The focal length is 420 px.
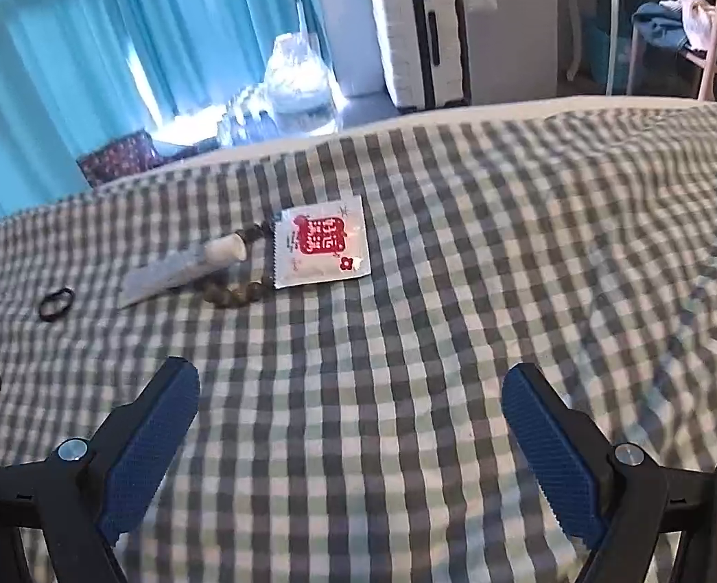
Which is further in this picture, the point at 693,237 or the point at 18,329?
the point at 18,329

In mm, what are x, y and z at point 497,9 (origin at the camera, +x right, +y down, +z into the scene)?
(503, -980, 1189)

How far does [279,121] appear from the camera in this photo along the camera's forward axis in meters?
1.379

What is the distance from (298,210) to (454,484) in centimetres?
20.4

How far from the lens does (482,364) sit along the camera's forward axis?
0.211 m

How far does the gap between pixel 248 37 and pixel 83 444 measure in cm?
198.9

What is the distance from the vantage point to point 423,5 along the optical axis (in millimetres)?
1177

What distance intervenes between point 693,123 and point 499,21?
1.243 m

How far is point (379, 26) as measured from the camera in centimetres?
140.4

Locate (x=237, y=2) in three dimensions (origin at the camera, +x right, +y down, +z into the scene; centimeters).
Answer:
(-53.8, -125.7, 148.1)

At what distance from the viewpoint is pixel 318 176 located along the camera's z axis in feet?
1.003

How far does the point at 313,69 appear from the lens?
125.5 cm

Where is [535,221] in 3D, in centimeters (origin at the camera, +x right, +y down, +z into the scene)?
(11.1, -4.2, 24.6)

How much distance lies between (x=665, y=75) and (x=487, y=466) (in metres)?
1.927

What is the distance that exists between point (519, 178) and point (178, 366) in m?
0.239

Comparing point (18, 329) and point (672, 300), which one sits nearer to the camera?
point (672, 300)

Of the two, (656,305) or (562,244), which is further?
(562,244)

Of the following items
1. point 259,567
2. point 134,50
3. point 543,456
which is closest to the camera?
point 543,456

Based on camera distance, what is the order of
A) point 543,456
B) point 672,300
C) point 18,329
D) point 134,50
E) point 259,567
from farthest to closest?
point 134,50, point 18,329, point 672,300, point 259,567, point 543,456

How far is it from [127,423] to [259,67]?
2.015 metres

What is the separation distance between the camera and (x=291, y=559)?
6.61 inches

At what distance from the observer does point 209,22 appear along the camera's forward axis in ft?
5.031

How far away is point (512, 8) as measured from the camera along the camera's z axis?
1.184 meters
